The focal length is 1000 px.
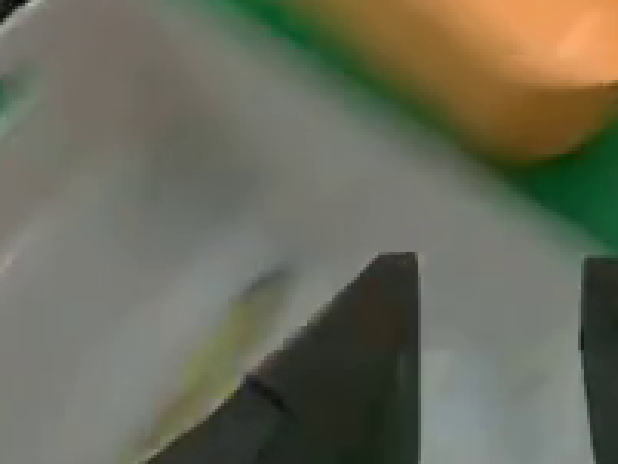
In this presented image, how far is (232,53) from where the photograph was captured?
0.28m

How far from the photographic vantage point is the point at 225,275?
1.093ft

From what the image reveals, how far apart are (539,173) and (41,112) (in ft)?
0.56

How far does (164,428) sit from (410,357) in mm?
240

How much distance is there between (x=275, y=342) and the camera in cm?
32.2

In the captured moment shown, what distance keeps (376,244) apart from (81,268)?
9.7cm

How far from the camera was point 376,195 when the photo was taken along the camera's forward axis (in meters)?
0.29

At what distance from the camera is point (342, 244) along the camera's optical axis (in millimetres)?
325

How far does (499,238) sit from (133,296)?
0.13 m

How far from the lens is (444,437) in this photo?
31.3cm

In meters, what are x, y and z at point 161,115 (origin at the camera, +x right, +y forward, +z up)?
(-0.048, 0.333, 0.039)

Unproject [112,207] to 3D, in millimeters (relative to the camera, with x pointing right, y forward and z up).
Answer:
(-65, 342, 9)

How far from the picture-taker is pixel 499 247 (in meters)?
0.27

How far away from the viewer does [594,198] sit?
0.35m

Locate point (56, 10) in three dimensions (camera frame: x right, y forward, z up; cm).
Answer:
(-7.1, 28.7, 6.4)

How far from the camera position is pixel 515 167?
357 mm
